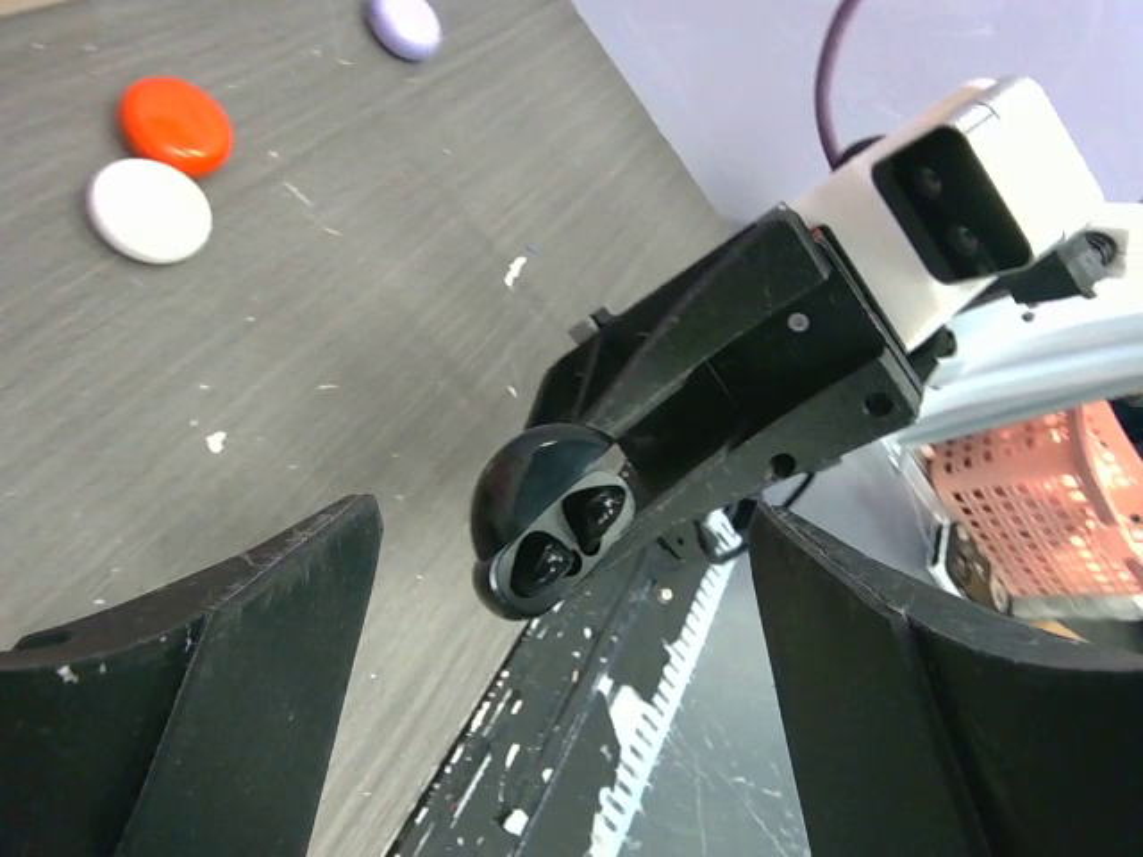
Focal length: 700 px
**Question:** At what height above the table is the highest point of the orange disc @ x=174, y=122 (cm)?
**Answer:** 2 cm

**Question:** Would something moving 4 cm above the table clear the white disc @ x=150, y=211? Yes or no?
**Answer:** Yes

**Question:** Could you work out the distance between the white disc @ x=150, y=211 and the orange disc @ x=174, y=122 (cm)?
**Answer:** 5 cm

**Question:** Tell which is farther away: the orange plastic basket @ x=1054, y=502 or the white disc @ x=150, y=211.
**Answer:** The orange plastic basket

